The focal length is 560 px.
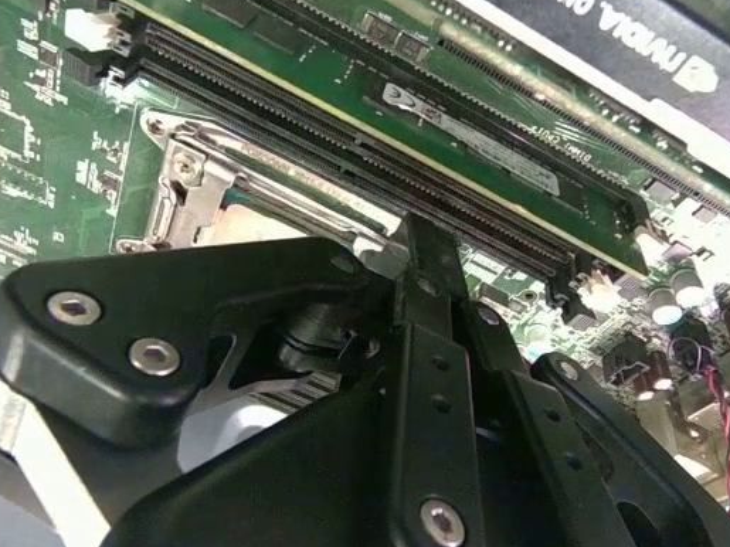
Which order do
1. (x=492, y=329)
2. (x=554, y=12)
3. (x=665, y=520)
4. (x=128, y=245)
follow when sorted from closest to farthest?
(x=554, y=12) → (x=665, y=520) → (x=492, y=329) → (x=128, y=245)

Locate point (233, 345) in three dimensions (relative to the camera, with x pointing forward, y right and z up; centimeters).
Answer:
(9.8, -2.3, -1.2)

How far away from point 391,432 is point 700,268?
0.13m

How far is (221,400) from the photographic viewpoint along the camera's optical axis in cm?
10.0

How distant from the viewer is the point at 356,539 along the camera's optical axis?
6.6cm

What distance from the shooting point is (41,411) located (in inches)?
2.82

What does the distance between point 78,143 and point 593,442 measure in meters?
0.17

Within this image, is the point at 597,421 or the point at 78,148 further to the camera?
the point at 78,148

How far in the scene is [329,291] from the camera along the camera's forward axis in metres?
0.11

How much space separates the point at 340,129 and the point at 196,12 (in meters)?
0.05

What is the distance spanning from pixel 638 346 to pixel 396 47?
0.12 metres

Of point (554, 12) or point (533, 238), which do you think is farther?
point (533, 238)

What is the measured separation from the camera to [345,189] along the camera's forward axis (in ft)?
0.56

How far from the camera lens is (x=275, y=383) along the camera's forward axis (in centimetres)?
10.9

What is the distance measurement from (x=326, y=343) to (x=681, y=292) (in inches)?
4.41

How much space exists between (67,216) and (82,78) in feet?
0.25

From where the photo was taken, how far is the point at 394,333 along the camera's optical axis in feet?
0.34

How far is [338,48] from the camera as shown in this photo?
5.21 inches

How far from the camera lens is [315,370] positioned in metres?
0.11

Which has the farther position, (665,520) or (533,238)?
(533,238)

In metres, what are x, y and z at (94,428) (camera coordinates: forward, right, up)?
(0.072, -0.034, -0.020)

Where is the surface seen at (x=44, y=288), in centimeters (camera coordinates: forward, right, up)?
(7.5, -4.2, -0.2)

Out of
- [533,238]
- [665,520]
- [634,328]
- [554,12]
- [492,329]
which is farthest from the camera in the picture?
[634,328]
